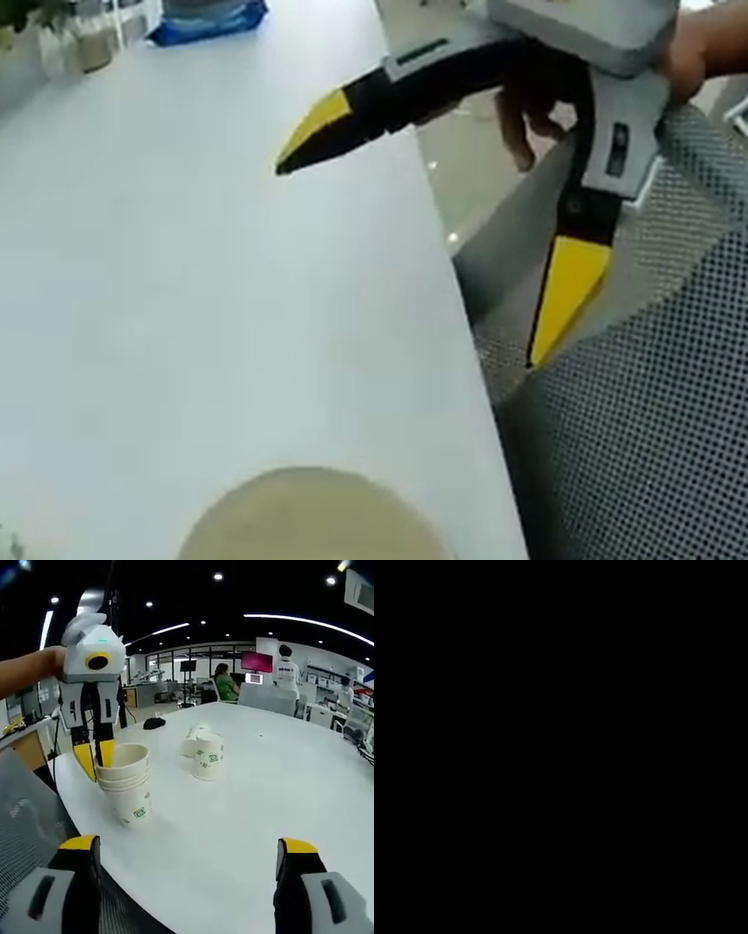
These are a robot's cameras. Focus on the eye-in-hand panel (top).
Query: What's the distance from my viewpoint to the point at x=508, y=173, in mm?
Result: 1950 mm
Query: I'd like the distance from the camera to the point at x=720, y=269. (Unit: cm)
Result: 19.2 cm
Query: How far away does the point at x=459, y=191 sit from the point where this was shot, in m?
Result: 1.829 m
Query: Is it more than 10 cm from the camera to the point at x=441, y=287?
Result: yes
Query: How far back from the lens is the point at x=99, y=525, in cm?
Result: 19.6 cm
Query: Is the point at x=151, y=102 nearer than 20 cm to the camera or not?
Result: no
